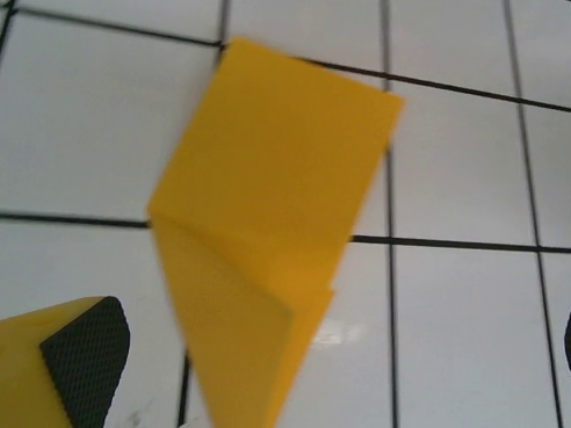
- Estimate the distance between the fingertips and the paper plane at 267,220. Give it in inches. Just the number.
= 4.8
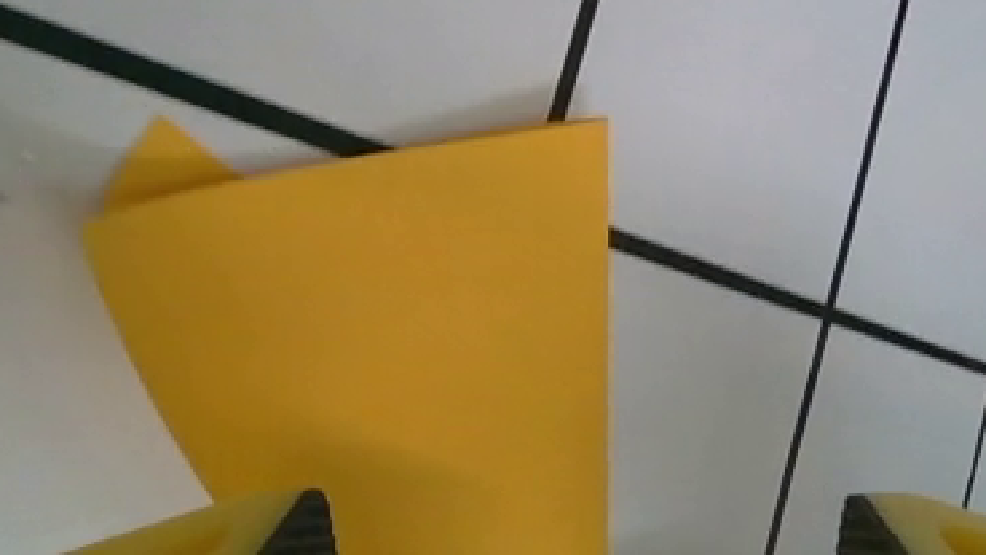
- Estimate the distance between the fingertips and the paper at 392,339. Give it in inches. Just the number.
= 2.8
